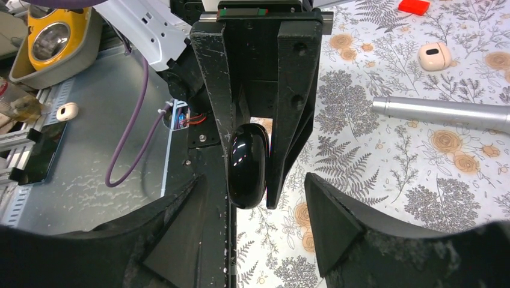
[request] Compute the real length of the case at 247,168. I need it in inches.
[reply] roughly 2.1 inches
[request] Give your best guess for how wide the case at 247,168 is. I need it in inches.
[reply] roughly 0.9 inches
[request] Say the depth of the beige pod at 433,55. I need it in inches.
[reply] roughly 17.2 inches
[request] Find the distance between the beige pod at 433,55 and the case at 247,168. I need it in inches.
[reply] roughly 17.8 inches
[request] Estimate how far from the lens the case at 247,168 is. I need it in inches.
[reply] roughly 6.0 inches
